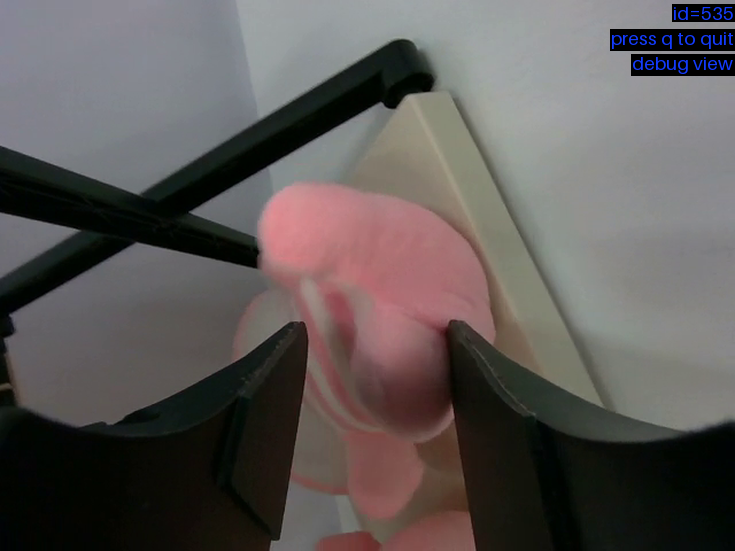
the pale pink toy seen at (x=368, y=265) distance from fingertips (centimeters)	2
